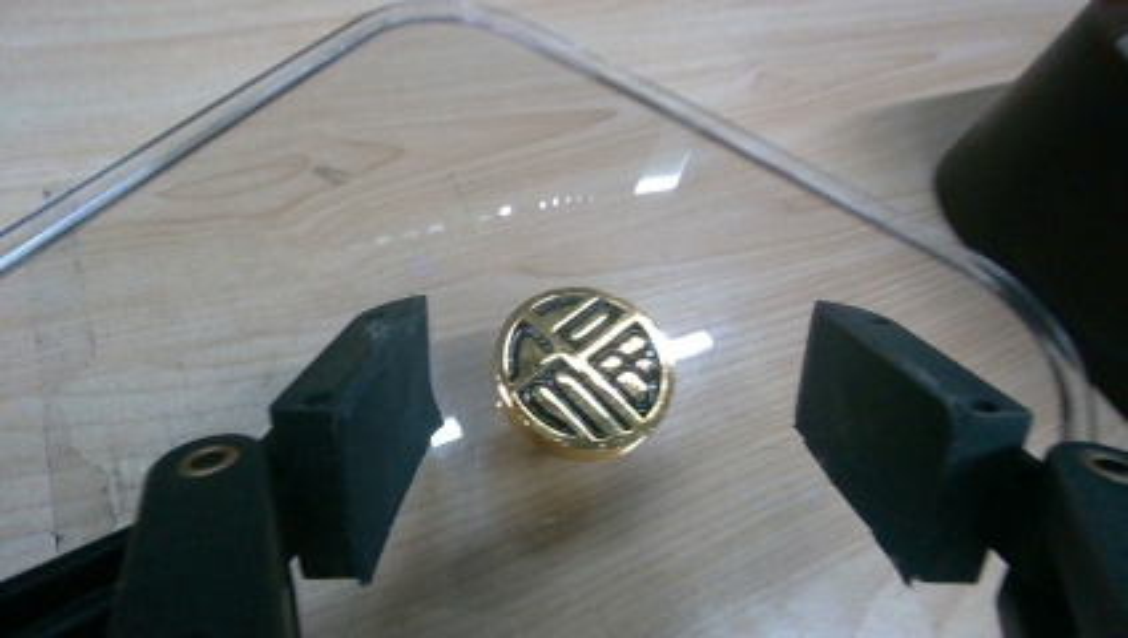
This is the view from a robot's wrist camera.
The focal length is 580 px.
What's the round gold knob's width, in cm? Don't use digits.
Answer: Three centimetres.
